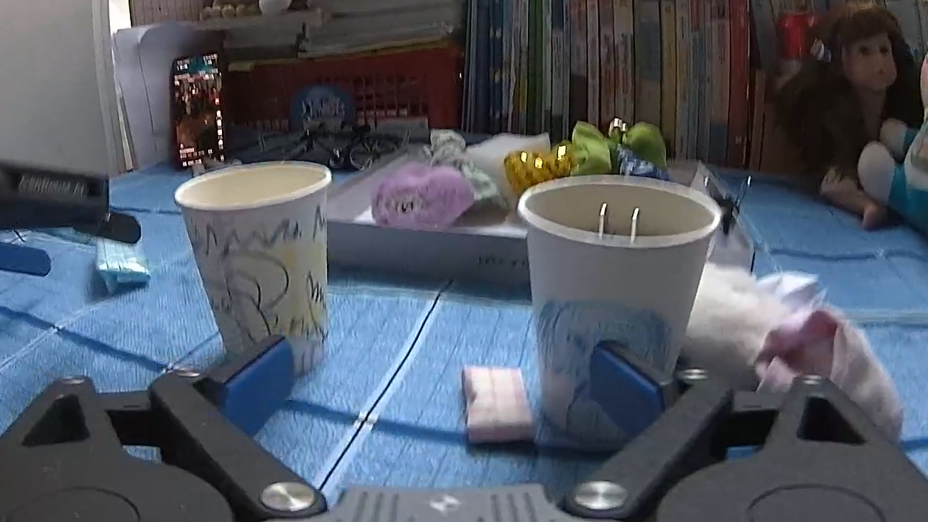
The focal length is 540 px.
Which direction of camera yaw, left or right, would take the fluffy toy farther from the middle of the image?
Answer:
Left
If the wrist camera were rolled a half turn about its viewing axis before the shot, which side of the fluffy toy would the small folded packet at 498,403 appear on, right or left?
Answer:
Right
